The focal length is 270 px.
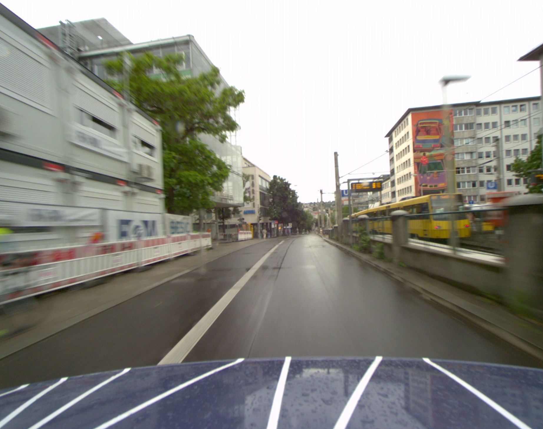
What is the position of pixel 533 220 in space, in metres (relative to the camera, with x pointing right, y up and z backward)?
(3.40, -0.08, -3.25)

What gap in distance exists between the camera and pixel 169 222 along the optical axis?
11.8m

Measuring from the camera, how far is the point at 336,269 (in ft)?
29.5

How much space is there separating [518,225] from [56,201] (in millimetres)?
8849

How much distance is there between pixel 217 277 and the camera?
846 centimetres

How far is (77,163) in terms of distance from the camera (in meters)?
7.25

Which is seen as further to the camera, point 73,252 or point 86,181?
point 86,181

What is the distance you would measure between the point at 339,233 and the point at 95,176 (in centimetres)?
1697

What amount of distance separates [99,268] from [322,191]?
1636 inches

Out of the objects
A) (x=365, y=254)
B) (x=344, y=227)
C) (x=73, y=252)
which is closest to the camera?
(x=73, y=252)

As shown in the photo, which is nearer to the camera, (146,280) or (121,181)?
(146,280)

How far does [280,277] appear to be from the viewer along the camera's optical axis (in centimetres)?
806

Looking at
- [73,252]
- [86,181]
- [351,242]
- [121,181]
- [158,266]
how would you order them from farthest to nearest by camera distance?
[351,242], [158,266], [121,181], [86,181], [73,252]

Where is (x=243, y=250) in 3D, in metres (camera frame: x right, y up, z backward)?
(-1.64, -2.27, -16.87)

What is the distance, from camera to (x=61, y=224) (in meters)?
6.46

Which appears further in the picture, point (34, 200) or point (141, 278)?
point (141, 278)

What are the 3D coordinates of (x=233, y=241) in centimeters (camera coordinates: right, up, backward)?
(-362, -264, -2649)

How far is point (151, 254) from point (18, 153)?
508cm

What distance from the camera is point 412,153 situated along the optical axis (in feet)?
170

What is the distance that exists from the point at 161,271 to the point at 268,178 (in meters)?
51.6

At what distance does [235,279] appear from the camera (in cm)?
805

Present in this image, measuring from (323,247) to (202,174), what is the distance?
353 inches

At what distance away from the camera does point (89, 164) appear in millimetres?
7692
